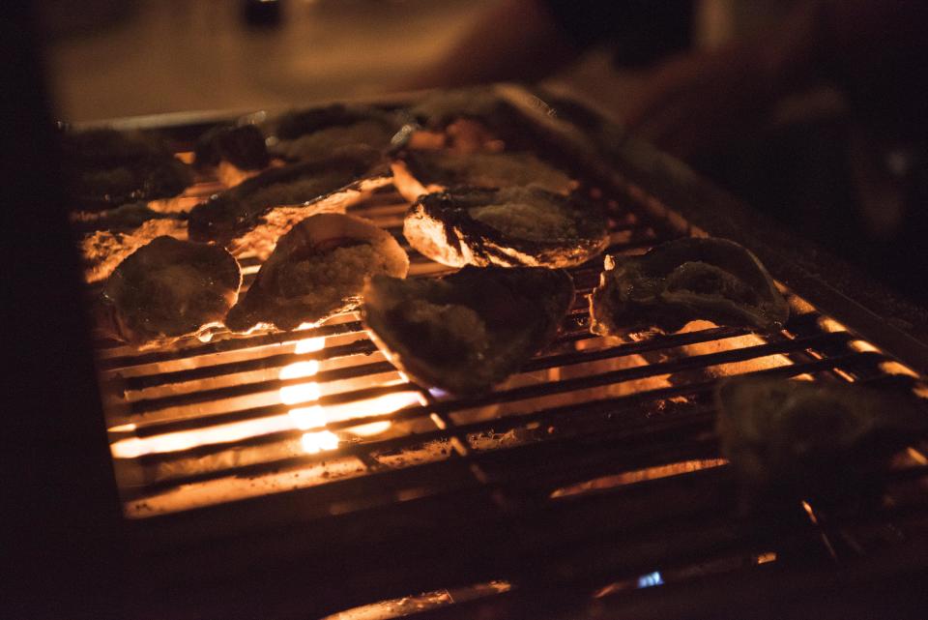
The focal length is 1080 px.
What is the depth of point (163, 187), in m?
0.603
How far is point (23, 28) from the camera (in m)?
0.318
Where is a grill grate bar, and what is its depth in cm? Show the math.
Pixel: (478, 428)
Endpoints: (136, 491), (879, 358)
Size in the image = sqrt((879 - 136)^2 + (491 - 358)^2) = 755 px
Actual size: about 31.8 cm
Depth = focal length * actual size / size in the image = 1080 * 31.8 / 755 = 45.5 cm
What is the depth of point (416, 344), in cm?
45.8
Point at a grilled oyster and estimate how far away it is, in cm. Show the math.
Pixel: (466, 322)
Endpoints: (371, 334), (566, 310)
Size in the image = sqrt((566 - 371)^2 + (334 - 310)^2) = 196 px
Actual size: about 8.5 cm
Depth = focal length * actual size / size in the image = 1080 * 8.5 / 196 = 46.8 cm
